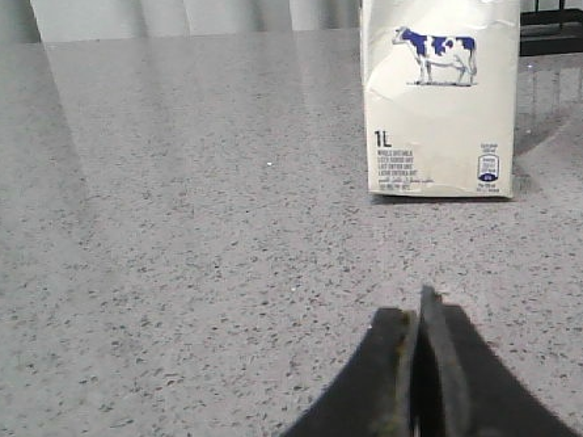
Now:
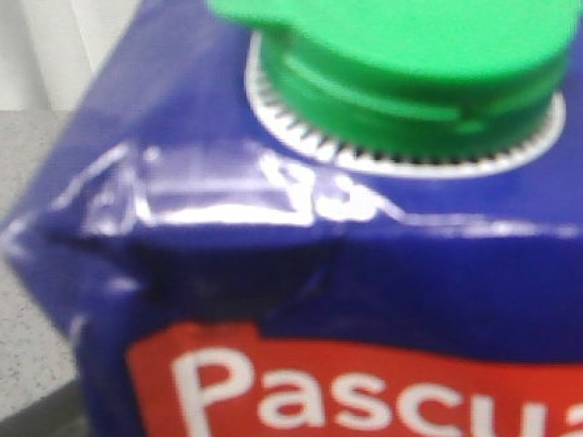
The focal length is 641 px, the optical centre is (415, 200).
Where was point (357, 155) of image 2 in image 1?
out of view
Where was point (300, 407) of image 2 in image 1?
out of view
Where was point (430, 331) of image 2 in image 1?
out of view
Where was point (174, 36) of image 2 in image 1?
out of view
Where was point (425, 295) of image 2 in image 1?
out of view
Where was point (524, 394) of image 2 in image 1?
out of view
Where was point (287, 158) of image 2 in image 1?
out of view
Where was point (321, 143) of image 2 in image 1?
out of view
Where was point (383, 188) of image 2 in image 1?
out of view
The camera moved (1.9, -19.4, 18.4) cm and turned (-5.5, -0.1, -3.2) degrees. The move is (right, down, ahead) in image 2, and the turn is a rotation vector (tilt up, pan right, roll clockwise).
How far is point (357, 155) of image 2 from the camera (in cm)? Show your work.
Same point in image 1: out of view, so can't triangulate
Depth by eye ≈ 5.4 cm
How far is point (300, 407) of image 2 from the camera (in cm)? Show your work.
Same point in image 1: out of view, so can't triangulate
Depth by eye ≈ 5.8 cm
